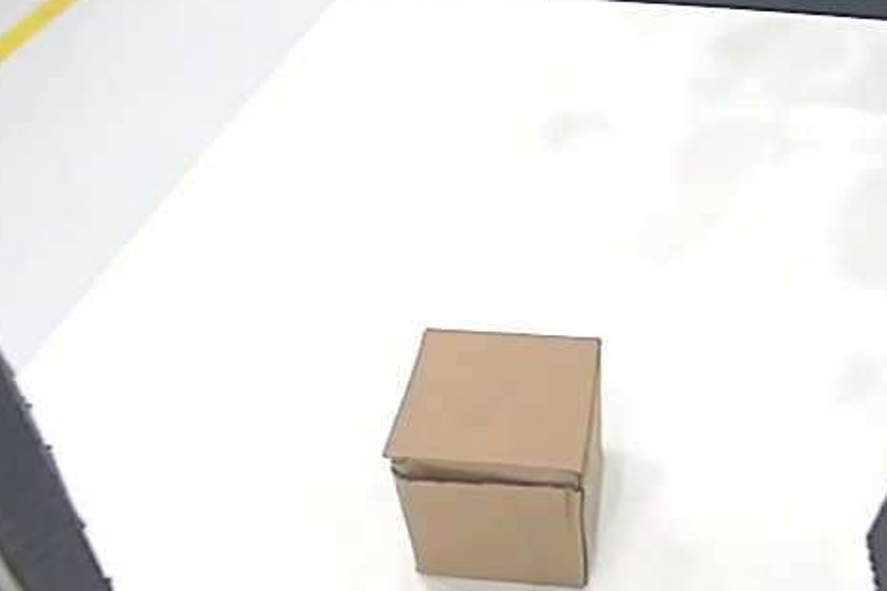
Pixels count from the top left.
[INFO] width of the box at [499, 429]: 9 centimetres
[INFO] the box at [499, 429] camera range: 37 centimetres
